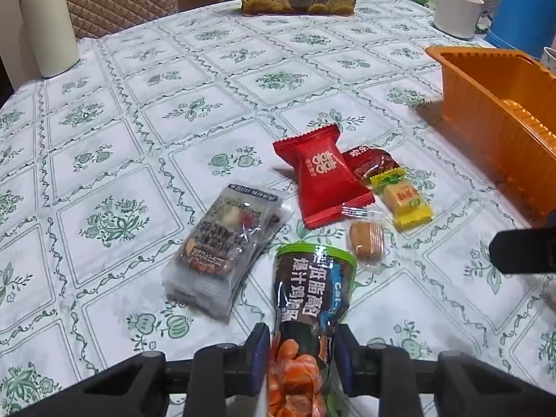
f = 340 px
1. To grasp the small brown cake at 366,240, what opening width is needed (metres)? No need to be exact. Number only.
0.02
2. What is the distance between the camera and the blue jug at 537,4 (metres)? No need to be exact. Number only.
0.37
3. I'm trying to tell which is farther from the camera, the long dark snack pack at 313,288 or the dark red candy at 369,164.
dark red candy
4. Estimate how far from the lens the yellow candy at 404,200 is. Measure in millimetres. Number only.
226
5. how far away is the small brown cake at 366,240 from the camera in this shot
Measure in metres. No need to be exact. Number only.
0.21
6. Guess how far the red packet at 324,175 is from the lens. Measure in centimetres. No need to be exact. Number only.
22
